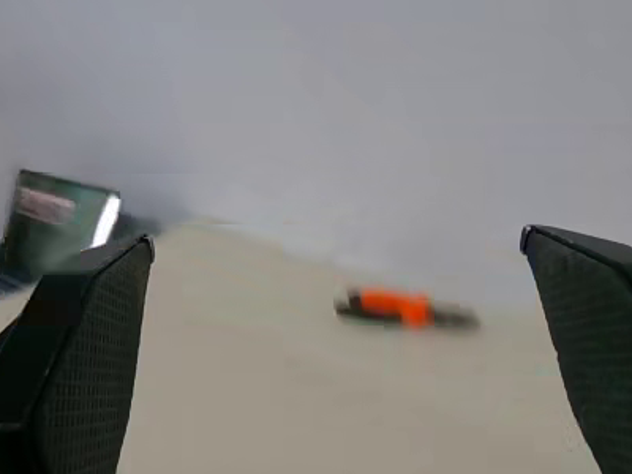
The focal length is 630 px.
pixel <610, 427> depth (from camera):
0.08 meters.
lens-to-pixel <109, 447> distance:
0.08 meters.
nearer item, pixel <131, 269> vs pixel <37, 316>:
Pixel <37, 316>.
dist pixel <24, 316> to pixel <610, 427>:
0.07 meters.
